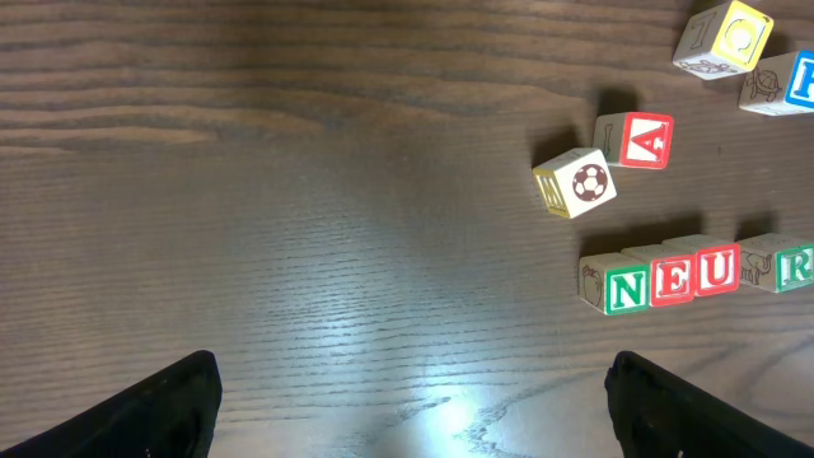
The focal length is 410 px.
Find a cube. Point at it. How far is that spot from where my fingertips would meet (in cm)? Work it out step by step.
Where the fingertips would meet: at (405, 375), depth: about 9.5 cm
Cube: at (725, 37), depth: about 22.7 cm
Ahead = object depth - fingertip depth = 22.7 - 9.5 = 13.2 cm
Right of the fingertips: about 17.6 cm
Down from the fingertips: about -14.0 cm
Straight-line distance = sqrt(ahead^2 + right^2 + down^2) = sqrt(13.2^2 + 17.6^2 + (-14.0)^2) = 26.1 cm
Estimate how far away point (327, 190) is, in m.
0.244
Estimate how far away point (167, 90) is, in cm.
22.4
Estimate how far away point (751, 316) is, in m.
0.299
